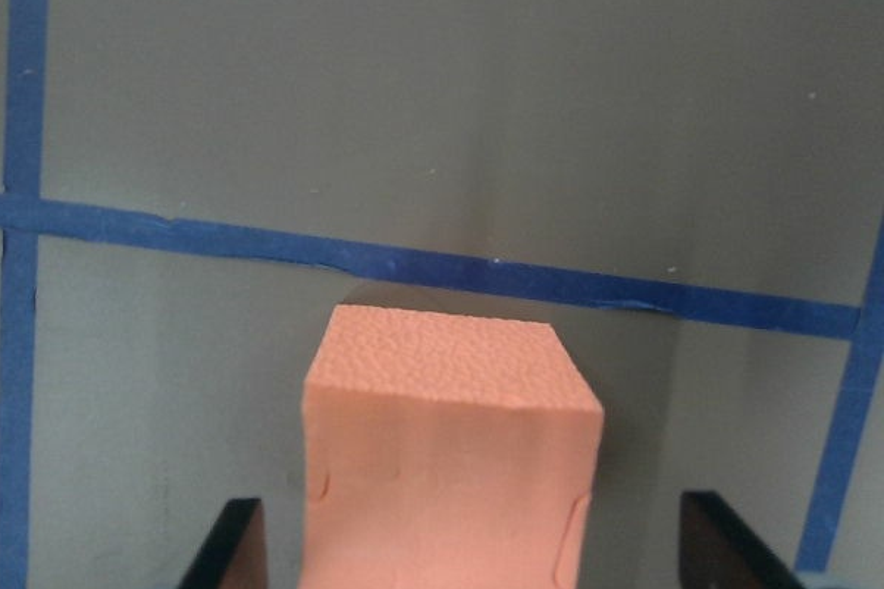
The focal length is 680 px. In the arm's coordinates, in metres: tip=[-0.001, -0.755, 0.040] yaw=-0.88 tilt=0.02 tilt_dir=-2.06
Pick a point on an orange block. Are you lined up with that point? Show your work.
Orange block: pixel (450, 453)
Where the gripper would land: (467, 510)
Offset right in the picture ~ -0.005 m
Offset up in the picture ~ 0.025 m
Picture right, in the arm's axes = (cos(yaw), sin(yaw)) = (cos(-0.88), sin(-0.88)) = (0.637, -0.771)
Picture up, in the arm's axes = (-sin(yaw), cos(yaw)) = (0.771, 0.637)
Move = offset right * picture right + offset up * picture up = -0.005 * (0.637, -0.771) + 0.025 * (0.771, 0.637) = (0.016, 0.020) m
New position = tip + move = (-0.001, -0.755) + (0.016, 0.020) = (0.015, -0.735) m
Distance to move = sqrt(0.016**2 + 0.020**2) = 0.026 m
Lined up (within 0.02 m)? 0.026 >= 0.02, so no
